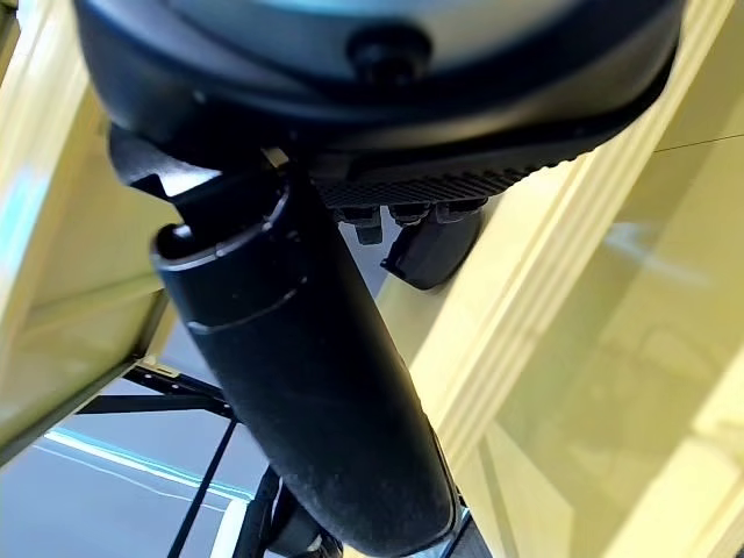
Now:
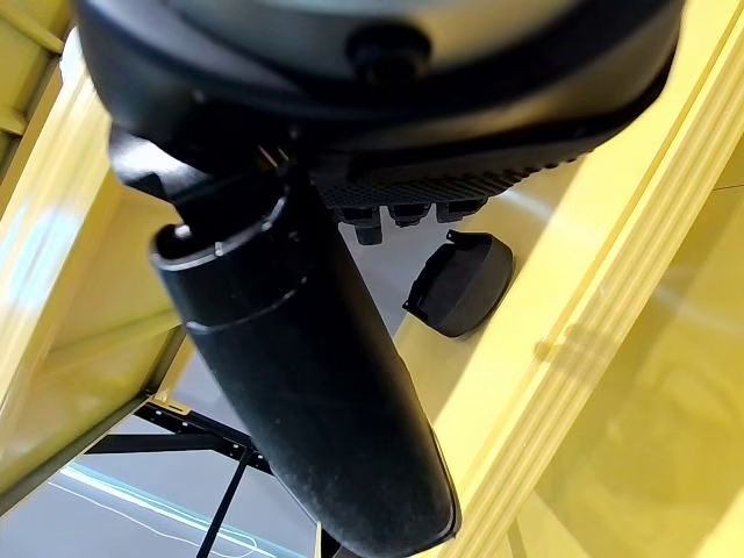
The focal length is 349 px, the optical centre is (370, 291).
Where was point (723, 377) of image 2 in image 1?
[679, 324]
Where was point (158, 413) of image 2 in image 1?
[147, 376]
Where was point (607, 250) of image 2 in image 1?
[563, 200]
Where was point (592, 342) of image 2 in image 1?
[547, 287]
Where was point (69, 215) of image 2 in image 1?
[36, 170]
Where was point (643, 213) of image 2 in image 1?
[598, 163]
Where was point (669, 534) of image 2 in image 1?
[623, 466]
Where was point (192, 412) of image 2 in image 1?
[181, 374]
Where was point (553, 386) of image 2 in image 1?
[511, 329]
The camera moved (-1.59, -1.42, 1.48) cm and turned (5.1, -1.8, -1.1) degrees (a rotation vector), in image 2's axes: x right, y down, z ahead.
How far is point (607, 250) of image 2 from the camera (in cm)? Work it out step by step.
In image 1: (563, 200)
Lens distortion: small
Without the rotation = (563, 200) rotated by (-5.1, 1.8, 1.1) degrees = (575, 235)
Shift in x = 575 - 607 = -32 px
Pixels from centre = 575 - 370 = 205 px
Depth = (focal length · move right - pixels from centre · move ahead) / shift = (349 · (-1.59) - 205 · 1.48) / (-32) = (-554.91 - 303.4) / (-32) = -858.31 / (-32) = 26.8 cm
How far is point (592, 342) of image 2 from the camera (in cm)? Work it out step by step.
In image 1: (547, 287)
Lens distortion: small
Without the rotation = (547, 287) rotated by (-5.1, 1.8, 1.1) degrees = (561, 322)
Shift in x = 561 - 592 = -31 px
Pixels from centre = 561 - 370 = 191 px
Depth = (focal length · move right - pixels from centre · move ahead) / shift = (349 · (-1.59) - 191 · 1.48) / (-31) = (-554.91 - 282.68) / (-31) = -837.59 / (-31) = 27.0 cm
